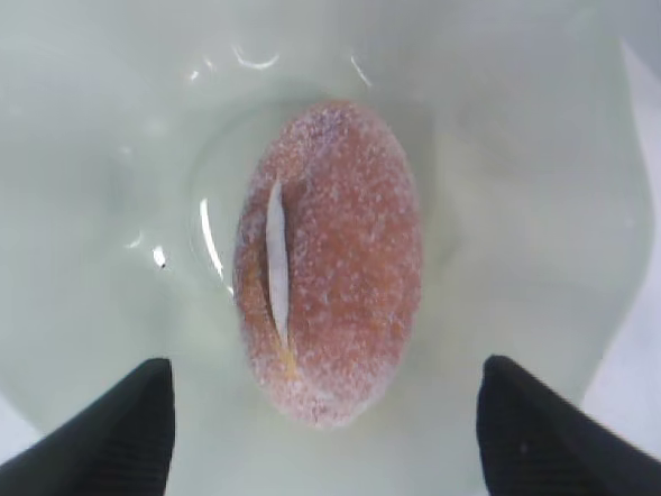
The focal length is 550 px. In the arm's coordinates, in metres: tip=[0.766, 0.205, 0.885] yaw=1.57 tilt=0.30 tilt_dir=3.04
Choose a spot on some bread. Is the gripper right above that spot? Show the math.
Bread: pixel (329, 265)
Going straight down, the gripper lands at: (319, 346)
Error right in the picture: about 0.002 m
Error up in the picture: about 0.024 m
Picture right, in the arm's axes = (cos(yaw), sin(yaw)) = (cos(1.57), sin(1.57)) = (0.001, 1.000)
Picture up, in the arm's axes = (-sin(yaw), cos(yaw)) = (-1.000, 0.001)
Move = error right * picture right + error up * picture up = 0.002 * (0.001, 1.000) + 0.024 * (-1.000, 0.001) = (-0.024, 0.002) m
Target = tip + move = (0.766, 0.205) + (-0.024, 0.002) = (0.742, 0.207) m
Length of the move = sqrt((-0.024)^2 + 0.002^2) = 0.024 m
Lined up (within 0.02 m)? 0.024 >= 0.02, so no
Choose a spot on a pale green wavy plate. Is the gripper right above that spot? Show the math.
Pale green wavy plate: pixel (69, 224)
Going straight down, the gripper lands at: (319, 346)
Error right in the picture: about -0.086 m
Error up in the picture: about 0.034 m
Picture right, in the arm's axes = (cos(yaw), sin(yaw)) = (cos(1.57), sin(1.57)) = (0.001, 1.000)
Picture up, in the arm's axes = (-sin(yaw), cos(yaw)) = (-1.000, 0.001)
Move = error right * picture right + error up * picture up = -0.086 * (0.001, 1.000) + 0.034 * (-1.000, 0.001) = (-0.034, -0.086) m
Target = tip + move = (0.766, 0.205) + (-0.034, -0.086) = (0.732, 0.119) m
Length of the move = sqrt((-0.034)^2 + (-0.086)^2) = 0.092 m
Lined up (within 0.02 m)? 0.092 >= 0.02, so no
